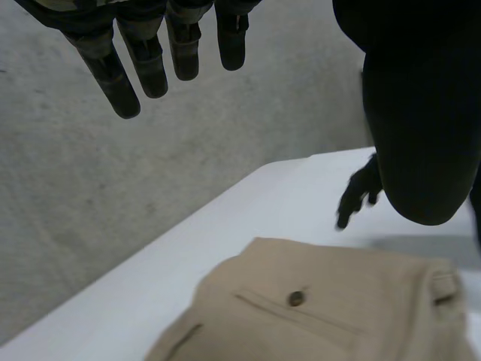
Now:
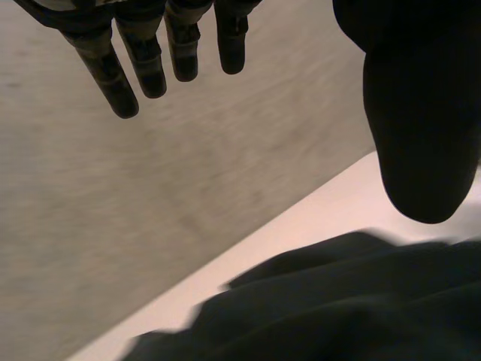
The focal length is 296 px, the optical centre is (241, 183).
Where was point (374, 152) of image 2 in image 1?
[266, 165]
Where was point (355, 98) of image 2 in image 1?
[249, 114]
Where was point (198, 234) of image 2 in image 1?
[80, 252]
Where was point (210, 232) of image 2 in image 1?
[95, 249]
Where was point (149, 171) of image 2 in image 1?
[14, 180]
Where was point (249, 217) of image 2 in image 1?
[140, 230]
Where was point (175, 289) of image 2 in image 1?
[47, 319]
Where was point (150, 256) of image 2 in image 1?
[13, 283]
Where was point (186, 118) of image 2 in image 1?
[67, 121]
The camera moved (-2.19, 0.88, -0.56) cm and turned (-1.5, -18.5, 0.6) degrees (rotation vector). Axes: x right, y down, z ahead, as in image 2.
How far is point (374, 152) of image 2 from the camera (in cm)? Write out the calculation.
In image 1: (266, 165)
Lens distortion: small
Corrected for the turn = (266, 165) rotated by (1.5, 18.5, -0.6) degrees = (369, 154)
Parallax in x = 369 − 374 = -5 px, too small to triangulate
Estimated depth ≈ 90.6 cm
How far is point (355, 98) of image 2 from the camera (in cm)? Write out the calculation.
In image 1: (249, 114)
Lens distortion: small
Corrected for the turn = (249, 114) rotated by (1.5, 18.5, -0.6) degrees = (349, 100)
Parallax in x = 349 − 355 = -6 px, too small to triangulate
Estimated depth ≈ 90.0 cm
